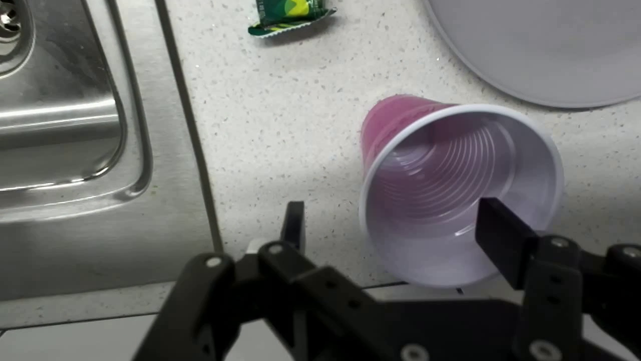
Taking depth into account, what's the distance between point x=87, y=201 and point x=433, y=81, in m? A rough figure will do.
Just about 0.27 m.

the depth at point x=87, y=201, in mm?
Around 280 mm.

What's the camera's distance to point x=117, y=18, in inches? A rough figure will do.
I'd estimate 9 in.

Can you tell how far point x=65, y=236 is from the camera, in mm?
Depth: 289 mm.

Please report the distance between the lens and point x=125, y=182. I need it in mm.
277 mm from the camera.

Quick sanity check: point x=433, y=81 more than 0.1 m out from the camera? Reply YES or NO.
YES

